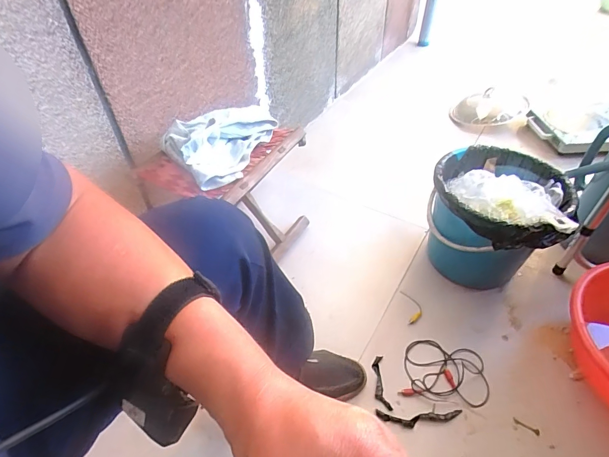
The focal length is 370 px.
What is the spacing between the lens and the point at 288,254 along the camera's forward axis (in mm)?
977

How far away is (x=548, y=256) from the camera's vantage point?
2.943 feet

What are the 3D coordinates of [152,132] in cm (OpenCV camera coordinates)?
(-35.0, -22.2, 85.9)

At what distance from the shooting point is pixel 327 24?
3.734ft

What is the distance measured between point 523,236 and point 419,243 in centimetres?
28.8

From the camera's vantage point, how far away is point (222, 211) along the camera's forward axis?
1.243ft

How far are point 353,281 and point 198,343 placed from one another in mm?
703

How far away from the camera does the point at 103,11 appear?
0.656 metres

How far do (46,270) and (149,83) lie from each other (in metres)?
0.657

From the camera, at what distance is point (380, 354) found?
77.5 cm

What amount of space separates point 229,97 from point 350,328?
27.18 inches

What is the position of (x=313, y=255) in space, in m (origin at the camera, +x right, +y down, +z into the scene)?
(0.023, 0.071, 0.969)

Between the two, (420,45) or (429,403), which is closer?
(429,403)

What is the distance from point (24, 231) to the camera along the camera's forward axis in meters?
0.236

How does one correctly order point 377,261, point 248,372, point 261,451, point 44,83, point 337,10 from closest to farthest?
1. point 261,451
2. point 248,372
3. point 44,83
4. point 377,261
5. point 337,10

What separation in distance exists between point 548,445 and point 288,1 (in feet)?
4.085

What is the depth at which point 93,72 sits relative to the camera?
0.697 metres

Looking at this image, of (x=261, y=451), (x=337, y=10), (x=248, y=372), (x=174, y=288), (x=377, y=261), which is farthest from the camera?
(x=337, y=10)

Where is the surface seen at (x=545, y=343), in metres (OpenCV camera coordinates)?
(0.498, 0.236, 0.769)

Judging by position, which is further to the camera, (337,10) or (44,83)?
(337,10)

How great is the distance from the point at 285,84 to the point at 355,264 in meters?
0.598

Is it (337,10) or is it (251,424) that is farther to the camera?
(337,10)

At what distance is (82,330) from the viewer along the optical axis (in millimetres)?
266
